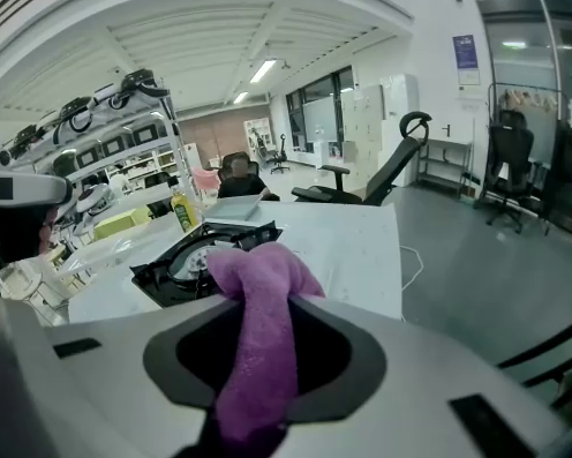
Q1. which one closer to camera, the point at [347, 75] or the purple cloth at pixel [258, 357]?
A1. the purple cloth at pixel [258, 357]

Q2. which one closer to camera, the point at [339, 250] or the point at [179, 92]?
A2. the point at [339, 250]

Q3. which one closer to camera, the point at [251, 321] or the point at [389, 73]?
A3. the point at [251, 321]

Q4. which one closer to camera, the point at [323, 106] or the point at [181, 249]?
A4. the point at [181, 249]

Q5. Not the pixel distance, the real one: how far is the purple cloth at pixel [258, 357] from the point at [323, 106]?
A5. around 531.4 cm

